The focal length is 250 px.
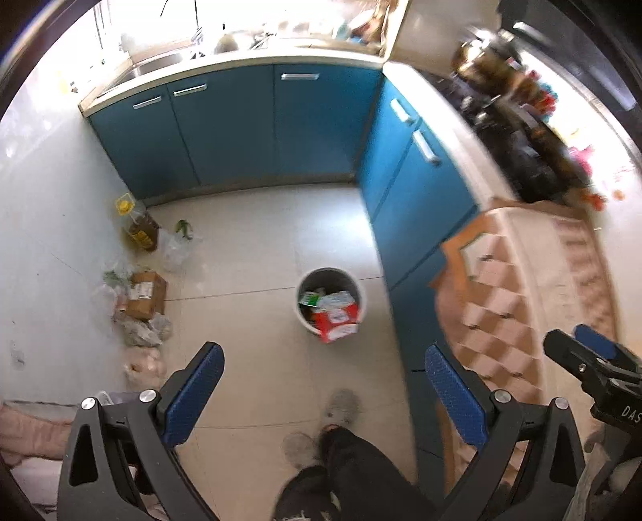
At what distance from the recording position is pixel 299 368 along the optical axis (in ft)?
3.063

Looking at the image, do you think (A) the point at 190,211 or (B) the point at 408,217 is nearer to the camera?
(B) the point at 408,217

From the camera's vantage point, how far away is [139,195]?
1024 mm

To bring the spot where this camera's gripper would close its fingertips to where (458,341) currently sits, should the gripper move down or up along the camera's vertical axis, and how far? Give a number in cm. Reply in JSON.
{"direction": "down", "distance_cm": 12.6}

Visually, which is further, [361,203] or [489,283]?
[361,203]

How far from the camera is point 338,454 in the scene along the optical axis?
554 millimetres

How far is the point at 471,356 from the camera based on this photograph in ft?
1.400

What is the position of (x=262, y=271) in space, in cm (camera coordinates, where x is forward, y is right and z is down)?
(107.9, -26.6, 0.3)

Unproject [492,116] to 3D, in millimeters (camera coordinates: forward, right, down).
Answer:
(495, 533, -479)

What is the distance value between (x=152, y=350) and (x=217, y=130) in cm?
98.2

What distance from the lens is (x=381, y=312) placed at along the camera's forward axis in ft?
3.501

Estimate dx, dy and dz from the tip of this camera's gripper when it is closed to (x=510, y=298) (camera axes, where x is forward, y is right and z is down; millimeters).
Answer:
(214, 348, 16)

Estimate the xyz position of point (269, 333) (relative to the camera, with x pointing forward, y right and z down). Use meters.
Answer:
(0.976, -0.217, 0.261)

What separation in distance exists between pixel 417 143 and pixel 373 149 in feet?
1.286

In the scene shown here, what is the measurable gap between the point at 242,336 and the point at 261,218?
590mm

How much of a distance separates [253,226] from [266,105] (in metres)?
0.595

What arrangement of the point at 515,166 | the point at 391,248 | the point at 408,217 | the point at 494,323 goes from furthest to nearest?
the point at 391,248, the point at 408,217, the point at 515,166, the point at 494,323

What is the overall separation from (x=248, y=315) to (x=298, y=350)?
260 mm

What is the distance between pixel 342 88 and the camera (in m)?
0.734

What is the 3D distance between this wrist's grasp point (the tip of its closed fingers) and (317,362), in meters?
0.892

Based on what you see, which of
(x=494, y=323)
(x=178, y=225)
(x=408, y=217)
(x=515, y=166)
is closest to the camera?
(x=494, y=323)

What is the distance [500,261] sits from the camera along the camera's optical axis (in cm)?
36.4

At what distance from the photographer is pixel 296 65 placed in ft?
2.026

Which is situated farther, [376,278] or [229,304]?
[376,278]

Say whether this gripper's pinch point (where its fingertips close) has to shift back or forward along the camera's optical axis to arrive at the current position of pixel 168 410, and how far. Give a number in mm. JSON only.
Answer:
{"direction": "back", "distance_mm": 69}

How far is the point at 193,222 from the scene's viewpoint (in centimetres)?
113.4

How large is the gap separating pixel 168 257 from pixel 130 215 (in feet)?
1.040
